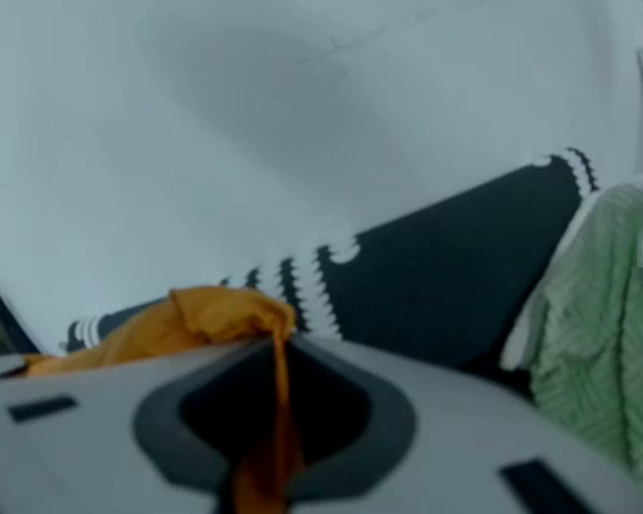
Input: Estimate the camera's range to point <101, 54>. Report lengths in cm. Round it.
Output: Around 20 centimetres
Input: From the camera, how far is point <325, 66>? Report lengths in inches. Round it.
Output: Around 11 inches
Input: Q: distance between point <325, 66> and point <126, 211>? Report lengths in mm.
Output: Around 481 millimetres
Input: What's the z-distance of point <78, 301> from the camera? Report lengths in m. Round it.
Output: Around 0.50 metres
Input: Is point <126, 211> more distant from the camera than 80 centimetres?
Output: No
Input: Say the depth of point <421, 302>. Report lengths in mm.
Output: Around 345 millimetres
